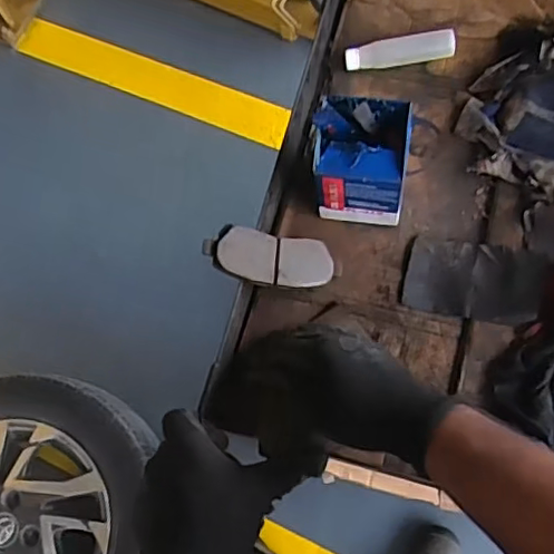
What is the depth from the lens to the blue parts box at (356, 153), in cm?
56.7
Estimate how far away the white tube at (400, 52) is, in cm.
64.4
